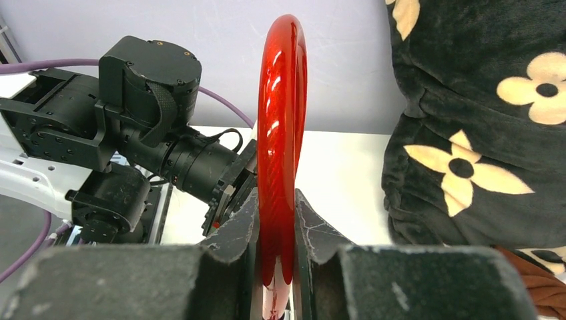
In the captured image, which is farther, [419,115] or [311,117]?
[311,117]

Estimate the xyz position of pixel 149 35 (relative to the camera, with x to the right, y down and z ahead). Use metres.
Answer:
(-0.246, -0.234, 0.535)

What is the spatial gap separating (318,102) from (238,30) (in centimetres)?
23.4

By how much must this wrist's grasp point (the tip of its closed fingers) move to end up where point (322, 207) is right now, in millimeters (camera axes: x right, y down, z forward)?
(78, 70, 385)

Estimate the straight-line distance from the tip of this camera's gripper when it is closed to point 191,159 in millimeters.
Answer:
135

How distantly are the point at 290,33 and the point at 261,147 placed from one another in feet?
0.144

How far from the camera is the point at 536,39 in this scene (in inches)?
14.62

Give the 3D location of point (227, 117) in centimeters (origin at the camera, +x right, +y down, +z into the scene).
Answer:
(-12.6, -10.2, 67.0)

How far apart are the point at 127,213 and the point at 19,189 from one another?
108 millimetres

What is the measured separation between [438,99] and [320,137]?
0.875 ft

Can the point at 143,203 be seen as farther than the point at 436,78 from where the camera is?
No

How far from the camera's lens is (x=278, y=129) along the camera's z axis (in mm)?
94

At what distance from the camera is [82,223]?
13.44 inches

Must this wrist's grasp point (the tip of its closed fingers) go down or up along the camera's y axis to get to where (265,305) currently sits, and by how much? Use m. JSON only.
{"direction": "down", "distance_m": 0.040}

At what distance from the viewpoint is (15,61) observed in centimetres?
52.9

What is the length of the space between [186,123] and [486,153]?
0.417 m

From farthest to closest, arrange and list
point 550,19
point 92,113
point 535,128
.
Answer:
point 535,128, point 550,19, point 92,113

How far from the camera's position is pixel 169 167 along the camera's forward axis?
0.260 metres

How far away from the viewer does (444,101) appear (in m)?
0.448

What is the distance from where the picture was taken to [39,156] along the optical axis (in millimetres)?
259

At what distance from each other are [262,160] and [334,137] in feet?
1.948

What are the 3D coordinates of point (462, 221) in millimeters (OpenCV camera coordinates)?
(279, 94, 443)

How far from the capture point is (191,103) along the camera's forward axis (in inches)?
9.55

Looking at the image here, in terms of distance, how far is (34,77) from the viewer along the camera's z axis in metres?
0.255

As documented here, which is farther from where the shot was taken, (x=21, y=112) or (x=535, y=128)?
(x=535, y=128)

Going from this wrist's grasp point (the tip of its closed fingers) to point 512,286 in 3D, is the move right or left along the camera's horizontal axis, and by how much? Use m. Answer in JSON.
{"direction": "right", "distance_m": 0.027}

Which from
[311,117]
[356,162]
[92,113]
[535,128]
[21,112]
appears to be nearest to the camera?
[21,112]
